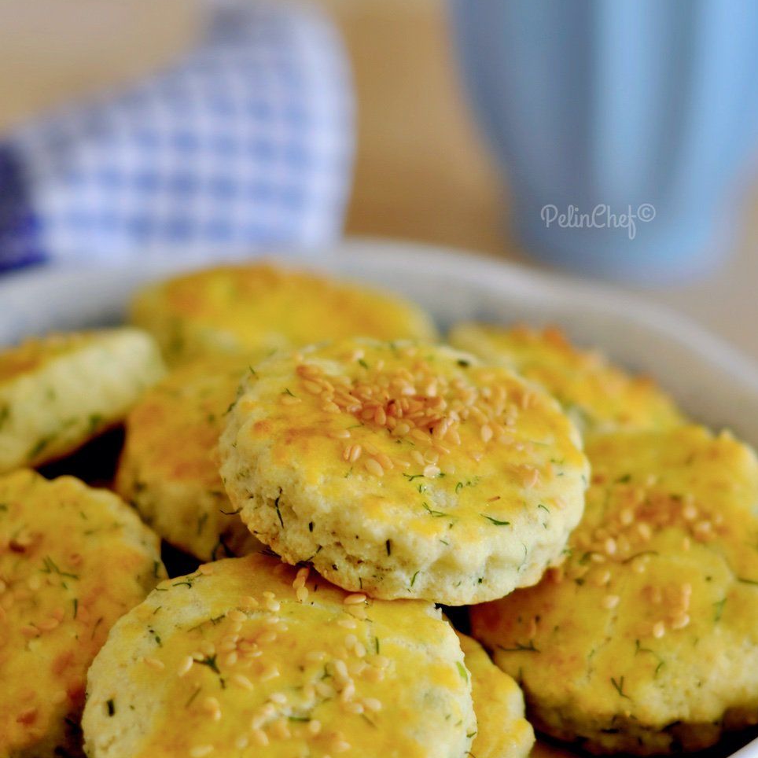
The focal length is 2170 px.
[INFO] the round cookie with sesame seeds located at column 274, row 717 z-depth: 0.34 metres.
